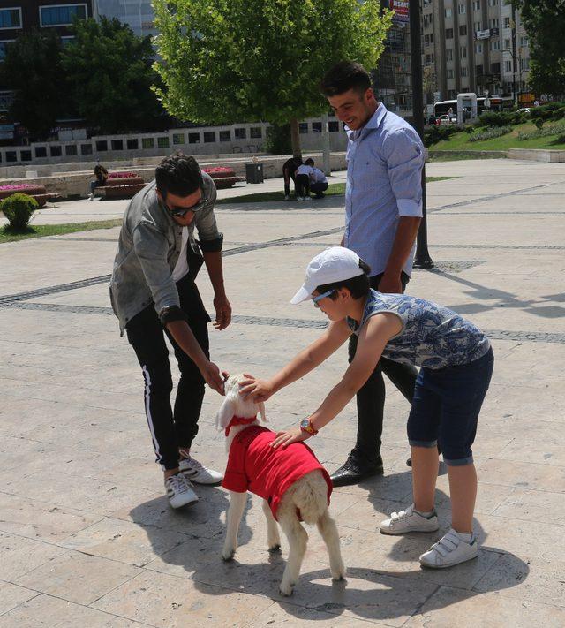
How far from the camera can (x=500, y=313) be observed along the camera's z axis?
8156mm

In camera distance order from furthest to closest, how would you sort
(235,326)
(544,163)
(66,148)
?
1. (66,148)
2. (544,163)
3. (235,326)

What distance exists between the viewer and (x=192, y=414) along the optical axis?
15.4ft

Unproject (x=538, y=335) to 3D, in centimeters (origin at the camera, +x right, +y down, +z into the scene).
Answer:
(207, 17, 725)

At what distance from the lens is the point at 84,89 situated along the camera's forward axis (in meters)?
61.3

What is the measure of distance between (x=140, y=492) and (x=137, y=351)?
0.75 meters

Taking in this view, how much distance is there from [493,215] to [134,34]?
192 ft

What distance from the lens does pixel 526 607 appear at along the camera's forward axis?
3.16m

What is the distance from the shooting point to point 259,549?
3.82 metres

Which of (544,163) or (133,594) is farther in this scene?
(544,163)

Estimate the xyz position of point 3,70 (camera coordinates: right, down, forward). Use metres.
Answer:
(-19.68, -17.21, 63.47)

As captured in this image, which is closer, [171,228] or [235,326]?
[171,228]

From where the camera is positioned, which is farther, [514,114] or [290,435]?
[514,114]

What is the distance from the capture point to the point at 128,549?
3.88 meters

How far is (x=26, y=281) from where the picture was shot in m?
11.9

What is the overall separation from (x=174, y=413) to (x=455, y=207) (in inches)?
576

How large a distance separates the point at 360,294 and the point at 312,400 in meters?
2.62

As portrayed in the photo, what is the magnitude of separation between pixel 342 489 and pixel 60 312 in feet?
18.8

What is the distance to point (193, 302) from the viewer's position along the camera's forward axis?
4.54 m

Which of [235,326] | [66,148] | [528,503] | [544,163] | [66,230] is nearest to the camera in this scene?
[528,503]

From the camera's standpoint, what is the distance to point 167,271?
404cm

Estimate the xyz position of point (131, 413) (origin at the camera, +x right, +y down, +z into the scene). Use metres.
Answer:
(-0.98, 0.65, 5.81)

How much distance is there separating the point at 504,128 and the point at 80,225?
42.6 meters
